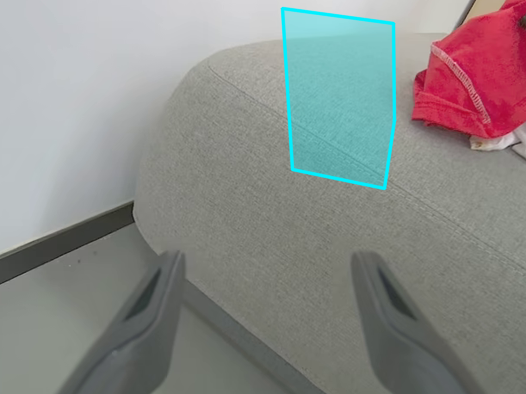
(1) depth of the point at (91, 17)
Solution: 40.8 centimetres.
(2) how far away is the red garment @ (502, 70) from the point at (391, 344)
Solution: 34.6 centimetres.
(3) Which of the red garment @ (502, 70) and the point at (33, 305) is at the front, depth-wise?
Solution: The red garment @ (502, 70).
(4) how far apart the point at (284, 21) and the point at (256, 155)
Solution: 38.6 centimetres.
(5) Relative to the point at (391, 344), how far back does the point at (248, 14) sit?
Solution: 51.2 centimetres.
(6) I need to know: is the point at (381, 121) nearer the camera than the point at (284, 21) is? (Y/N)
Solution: Y.
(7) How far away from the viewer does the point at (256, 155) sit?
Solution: 37.3 centimetres.
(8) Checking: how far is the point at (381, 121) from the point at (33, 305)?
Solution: 44.4 centimetres.
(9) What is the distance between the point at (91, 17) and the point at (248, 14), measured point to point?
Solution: 24.9 centimetres.
